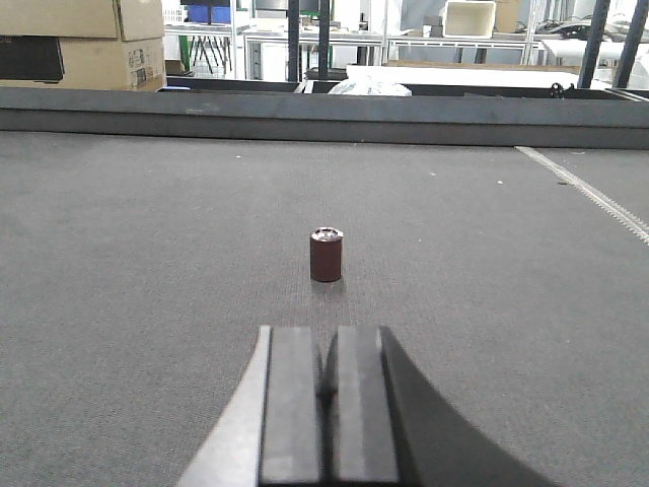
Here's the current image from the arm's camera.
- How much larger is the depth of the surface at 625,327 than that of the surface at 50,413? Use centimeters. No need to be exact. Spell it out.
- ten centimetres
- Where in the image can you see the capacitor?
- 327,254
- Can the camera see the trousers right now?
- no
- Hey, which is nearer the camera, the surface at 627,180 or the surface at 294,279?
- the surface at 294,279
